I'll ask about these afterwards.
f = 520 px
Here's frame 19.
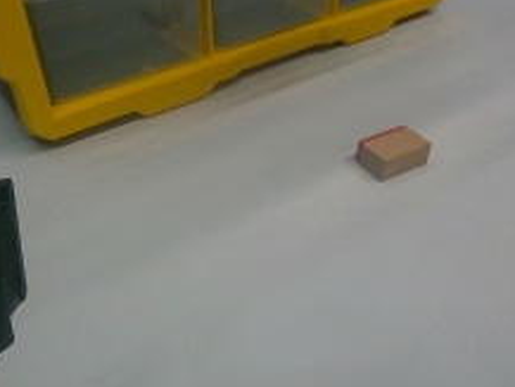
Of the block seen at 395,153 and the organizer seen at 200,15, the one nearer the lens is the block.
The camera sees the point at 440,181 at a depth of 302 millimetres.
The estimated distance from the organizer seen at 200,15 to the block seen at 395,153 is 160 millimetres.
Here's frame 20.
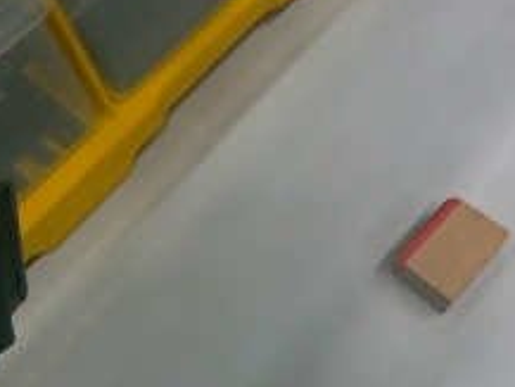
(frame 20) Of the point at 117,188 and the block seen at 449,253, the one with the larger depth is the point at 117,188.
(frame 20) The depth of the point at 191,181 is 233 millimetres.
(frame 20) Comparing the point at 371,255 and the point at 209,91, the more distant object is the point at 209,91.
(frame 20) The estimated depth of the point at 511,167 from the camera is 219 millimetres.
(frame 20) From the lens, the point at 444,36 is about 257 millimetres away.
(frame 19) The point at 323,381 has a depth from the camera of 208 millimetres.
